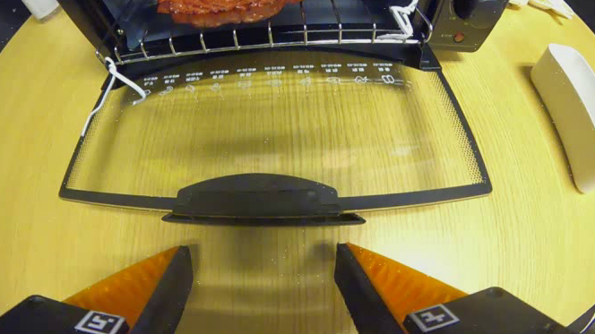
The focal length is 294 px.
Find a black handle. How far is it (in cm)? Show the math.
Location: (262, 201)
Edge pixels: (174, 199), (340, 199)
Size in pixels = 340 - 174 = 166 px
Actual size ≈ 10.9 cm
Distance from the camera = focal length * actual size / size in pixels = 294 * 10.9 / 166 = 19.3 cm
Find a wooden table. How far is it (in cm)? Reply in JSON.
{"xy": [16, 195], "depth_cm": 23.9}
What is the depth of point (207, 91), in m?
0.24
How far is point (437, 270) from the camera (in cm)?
14.2
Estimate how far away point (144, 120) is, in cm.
23.8
